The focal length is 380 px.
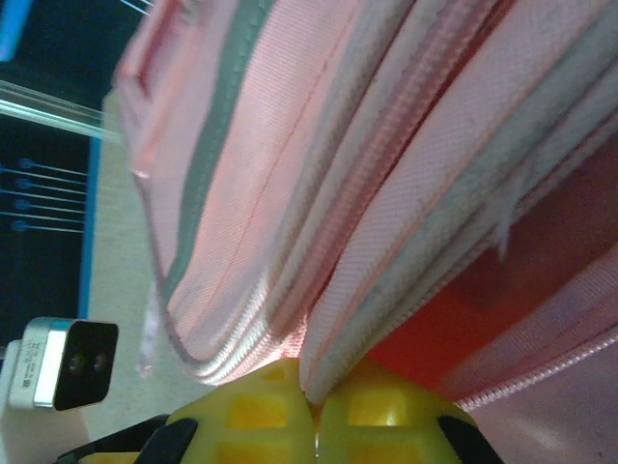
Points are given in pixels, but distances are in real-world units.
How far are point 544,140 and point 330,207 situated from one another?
38 millimetres

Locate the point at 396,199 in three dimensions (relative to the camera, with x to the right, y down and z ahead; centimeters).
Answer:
(1.5, -0.6, 6.6)

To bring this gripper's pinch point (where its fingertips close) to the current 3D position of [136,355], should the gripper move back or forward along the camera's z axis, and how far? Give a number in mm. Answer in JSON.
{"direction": "forward", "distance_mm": 360}

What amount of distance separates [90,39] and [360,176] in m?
0.61

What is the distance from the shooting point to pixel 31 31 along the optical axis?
1.671 feet

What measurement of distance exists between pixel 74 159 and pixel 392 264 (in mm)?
799

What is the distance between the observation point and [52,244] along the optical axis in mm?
663

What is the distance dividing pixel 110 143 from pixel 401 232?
66.5 cm

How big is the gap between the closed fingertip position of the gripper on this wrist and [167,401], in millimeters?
356

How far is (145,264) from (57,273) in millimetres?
317

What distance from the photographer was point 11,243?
0.62m

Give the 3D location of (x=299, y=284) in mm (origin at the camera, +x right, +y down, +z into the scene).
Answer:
(-2, 11, 86)

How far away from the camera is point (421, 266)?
0.209ft

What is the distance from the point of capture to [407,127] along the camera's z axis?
2.73 inches

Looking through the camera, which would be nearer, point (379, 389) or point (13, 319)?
point (379, 389)

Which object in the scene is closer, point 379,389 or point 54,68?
point 379,389

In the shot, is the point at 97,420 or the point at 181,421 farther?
the point at 97,420

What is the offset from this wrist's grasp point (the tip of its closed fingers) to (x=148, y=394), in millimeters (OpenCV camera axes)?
(-183, 143, 327)

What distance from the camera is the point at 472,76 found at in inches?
2.37

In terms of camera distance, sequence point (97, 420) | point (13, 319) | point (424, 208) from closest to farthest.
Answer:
point (424, 208)
point (97, 420)
point (13, 319)

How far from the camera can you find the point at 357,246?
7.1 cm

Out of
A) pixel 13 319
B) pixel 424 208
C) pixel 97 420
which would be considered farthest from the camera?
pixel 13 319

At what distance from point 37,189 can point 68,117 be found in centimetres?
14.2

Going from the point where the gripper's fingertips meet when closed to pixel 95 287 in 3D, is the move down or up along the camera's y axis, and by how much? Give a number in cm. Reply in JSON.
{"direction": "down", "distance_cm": 4.7}

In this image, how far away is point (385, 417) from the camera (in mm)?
70

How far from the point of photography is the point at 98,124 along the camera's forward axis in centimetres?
71.2

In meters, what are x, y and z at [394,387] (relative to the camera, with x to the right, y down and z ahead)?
(0.016, 0.029, 0.072)
